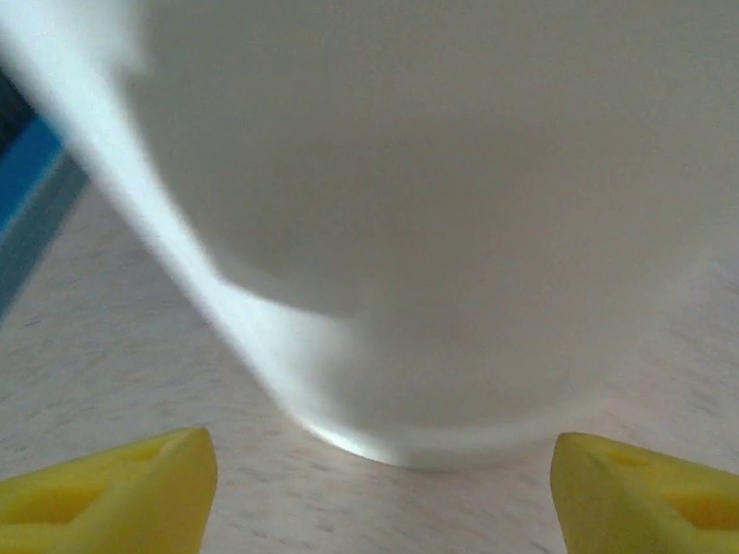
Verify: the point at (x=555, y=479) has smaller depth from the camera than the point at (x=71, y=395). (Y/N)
Y.
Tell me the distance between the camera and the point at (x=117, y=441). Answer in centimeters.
24.8 centimeters.
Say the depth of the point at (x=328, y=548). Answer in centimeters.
20.7 centimeters.
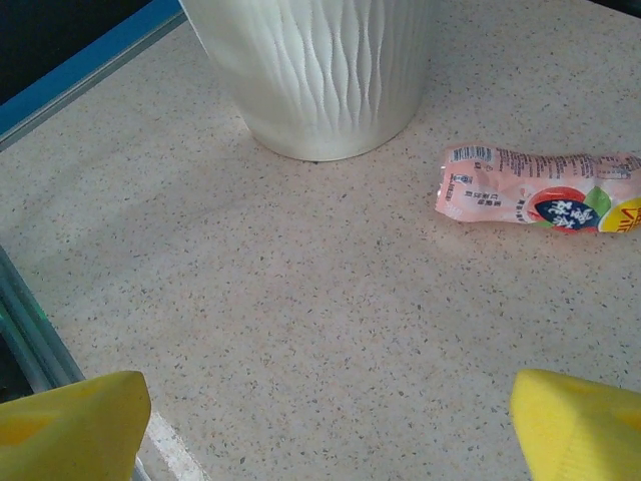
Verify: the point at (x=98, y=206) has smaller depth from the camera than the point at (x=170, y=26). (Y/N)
Y.
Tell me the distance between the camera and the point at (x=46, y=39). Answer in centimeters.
56.1 centimeters.
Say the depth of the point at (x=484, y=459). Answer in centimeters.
28.8 centimeters.
